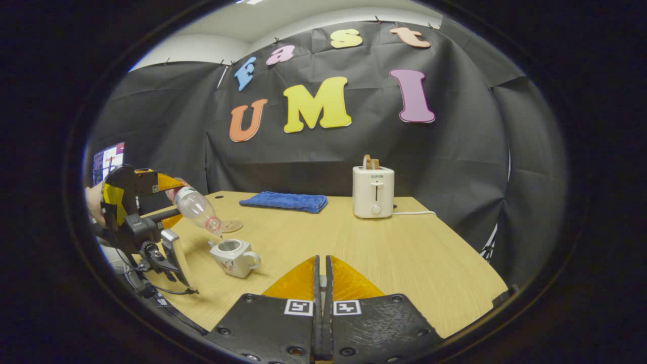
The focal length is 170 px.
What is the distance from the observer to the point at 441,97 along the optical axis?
446mm

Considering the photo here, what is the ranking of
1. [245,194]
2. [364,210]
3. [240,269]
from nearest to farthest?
1. [240,269]
2. [364,210]
3. [245,194]

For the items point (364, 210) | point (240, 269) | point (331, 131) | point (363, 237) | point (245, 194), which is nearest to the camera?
point (240, 269)

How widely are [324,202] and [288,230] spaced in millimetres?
252

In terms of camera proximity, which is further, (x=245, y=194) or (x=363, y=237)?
(x=245, y=194)

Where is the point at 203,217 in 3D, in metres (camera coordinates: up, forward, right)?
(-0.059, 0.208, -0.202)

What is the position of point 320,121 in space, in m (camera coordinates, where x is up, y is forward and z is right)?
(0.349, 0.711, -0.022)

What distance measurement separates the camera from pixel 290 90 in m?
0.748

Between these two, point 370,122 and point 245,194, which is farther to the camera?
point 245,194

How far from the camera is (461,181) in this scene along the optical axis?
0.505 meters

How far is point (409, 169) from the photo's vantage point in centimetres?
61.5

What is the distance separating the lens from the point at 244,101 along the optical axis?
89.2 cm

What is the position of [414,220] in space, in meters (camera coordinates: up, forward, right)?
(-0.117, 0.432, 0.274)

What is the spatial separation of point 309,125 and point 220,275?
756 mm

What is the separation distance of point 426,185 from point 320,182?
1.602ft

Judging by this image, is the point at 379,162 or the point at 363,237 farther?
the point at 379,162

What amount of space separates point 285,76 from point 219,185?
0.968m

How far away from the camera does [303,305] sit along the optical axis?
62 millimetres

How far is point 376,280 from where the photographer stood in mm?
205

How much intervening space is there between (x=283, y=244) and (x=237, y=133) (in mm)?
929

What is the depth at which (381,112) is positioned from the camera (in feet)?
1.890

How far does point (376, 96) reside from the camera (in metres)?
0.570

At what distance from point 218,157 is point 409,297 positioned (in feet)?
4.196
